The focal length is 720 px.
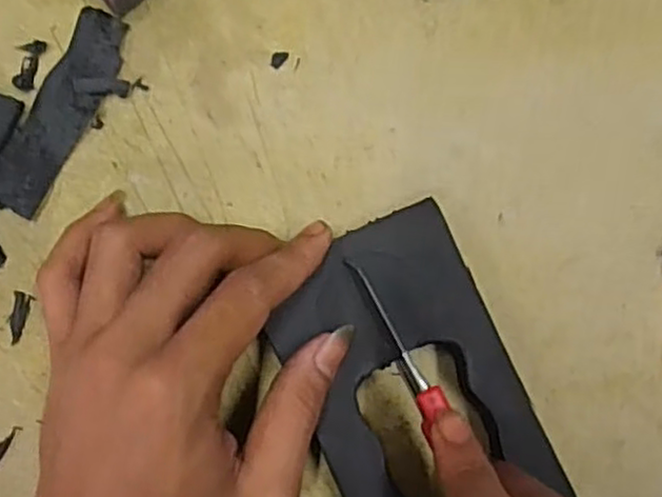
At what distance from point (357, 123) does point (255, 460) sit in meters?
0.142

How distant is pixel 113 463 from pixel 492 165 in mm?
187

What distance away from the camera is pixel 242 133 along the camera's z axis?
11.43 inches

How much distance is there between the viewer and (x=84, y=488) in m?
0.217

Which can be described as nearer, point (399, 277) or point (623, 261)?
point (399, 277)

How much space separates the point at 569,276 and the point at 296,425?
136 mm

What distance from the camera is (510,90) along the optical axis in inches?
12.01

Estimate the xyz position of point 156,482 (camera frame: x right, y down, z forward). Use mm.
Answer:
(-54, 72, 211)

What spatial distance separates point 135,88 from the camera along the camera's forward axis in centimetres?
28.6

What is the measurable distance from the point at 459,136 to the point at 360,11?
0.208ft

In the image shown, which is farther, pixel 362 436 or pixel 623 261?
pixel 623 261

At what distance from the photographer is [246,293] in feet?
0.752

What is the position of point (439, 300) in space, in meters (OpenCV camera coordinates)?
(0.040, 0.020, 0.269)

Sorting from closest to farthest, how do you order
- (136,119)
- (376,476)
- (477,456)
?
(477,456)
(376,476)
(136,119)

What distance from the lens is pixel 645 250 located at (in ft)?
0.999

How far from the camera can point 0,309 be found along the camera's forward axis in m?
0.271

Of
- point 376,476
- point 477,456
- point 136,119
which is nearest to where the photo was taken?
point 477,456

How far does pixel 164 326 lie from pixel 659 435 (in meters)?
0.209

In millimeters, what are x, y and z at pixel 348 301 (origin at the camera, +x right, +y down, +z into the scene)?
(6, 20, 265)

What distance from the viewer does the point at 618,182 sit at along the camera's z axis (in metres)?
0.307

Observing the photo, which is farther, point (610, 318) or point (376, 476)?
point (610, 318)

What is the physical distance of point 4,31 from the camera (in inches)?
11.14

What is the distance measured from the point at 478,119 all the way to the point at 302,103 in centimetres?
7.2
